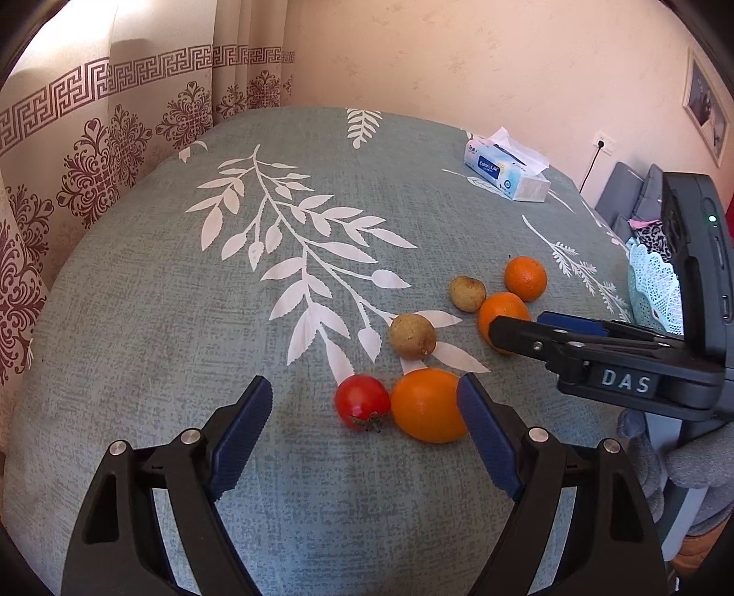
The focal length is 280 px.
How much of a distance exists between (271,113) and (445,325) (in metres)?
0.478

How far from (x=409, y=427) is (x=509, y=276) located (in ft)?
0.510

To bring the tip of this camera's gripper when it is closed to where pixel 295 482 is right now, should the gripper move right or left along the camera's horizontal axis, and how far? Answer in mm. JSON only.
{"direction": "left", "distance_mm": 31}

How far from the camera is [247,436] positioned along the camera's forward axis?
0.276 feet

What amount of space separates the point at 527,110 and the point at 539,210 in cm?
99.9

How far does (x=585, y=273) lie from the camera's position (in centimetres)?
26.8

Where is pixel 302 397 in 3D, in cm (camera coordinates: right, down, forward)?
(-3.2, 4.9, 13.9)

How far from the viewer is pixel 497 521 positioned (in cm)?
10.2

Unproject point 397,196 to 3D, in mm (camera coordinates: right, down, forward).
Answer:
(36, -114, 286)

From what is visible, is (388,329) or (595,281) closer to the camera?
(388,329)

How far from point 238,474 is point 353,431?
7.0 centimetres

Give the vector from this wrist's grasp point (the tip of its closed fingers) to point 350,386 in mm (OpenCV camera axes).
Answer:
(-6, 5, 0)

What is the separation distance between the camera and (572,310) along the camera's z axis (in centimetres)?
22.1

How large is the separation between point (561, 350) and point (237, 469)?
0.131m

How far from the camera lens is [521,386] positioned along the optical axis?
0.533 feet

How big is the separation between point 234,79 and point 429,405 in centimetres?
64.3

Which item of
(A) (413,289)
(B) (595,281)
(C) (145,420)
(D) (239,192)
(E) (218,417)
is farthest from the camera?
(B) (595,281)

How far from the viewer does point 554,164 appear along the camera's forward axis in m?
1.044

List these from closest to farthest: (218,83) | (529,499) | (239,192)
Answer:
(529,499) → (239,192) → (218,83)

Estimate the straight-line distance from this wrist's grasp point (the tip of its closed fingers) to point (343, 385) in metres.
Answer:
0.012

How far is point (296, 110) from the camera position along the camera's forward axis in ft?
1.389

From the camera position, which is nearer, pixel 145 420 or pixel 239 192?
pixel 145 420

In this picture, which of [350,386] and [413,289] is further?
[413,289]

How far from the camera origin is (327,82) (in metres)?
0.837

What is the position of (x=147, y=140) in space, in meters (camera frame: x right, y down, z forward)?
(-0.367, -0.276, 0.312)

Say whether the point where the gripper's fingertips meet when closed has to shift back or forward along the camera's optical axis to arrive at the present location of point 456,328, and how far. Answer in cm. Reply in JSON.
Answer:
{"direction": "forward", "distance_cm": 5.7}

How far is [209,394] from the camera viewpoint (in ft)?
0.418
